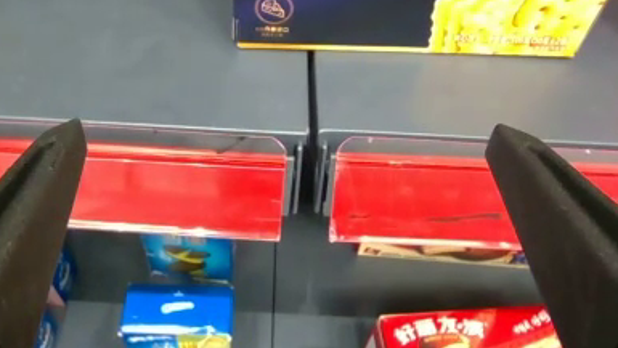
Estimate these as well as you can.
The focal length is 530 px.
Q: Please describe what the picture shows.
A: The picture shows dark store-style shelves with red strips along their front edges and several packaged goods, viewed between two dark gripper fingers.
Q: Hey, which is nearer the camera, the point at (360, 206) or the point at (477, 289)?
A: the point at (360, 206)
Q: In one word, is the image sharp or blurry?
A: Blurry.
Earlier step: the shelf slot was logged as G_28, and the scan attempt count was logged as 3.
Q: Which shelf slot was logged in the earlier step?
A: The shelf slot was logged as G_28.
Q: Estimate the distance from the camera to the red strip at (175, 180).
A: about 21.2 centimeters
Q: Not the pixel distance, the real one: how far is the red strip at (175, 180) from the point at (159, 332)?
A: about 27.6 centimeters
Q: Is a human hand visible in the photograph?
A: No, none is visible.
